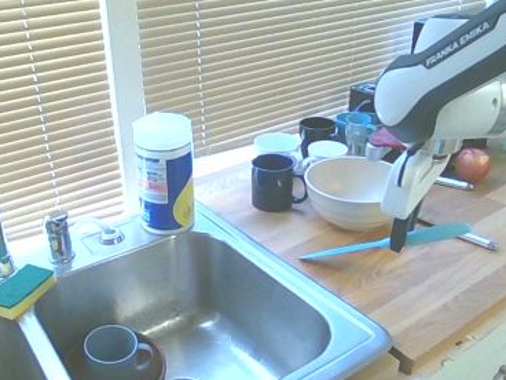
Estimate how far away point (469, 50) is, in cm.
51.2
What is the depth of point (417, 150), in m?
0.715
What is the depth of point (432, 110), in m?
0.571
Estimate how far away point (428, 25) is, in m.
0.687
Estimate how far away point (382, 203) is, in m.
0.722
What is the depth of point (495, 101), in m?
0.592
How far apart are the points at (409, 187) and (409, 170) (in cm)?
2.3
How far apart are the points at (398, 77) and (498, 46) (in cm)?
12.6
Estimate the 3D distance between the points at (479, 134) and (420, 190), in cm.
14.7
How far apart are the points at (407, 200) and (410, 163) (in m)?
0.048
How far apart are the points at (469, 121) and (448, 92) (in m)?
0.081
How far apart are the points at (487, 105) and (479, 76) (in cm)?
10.4
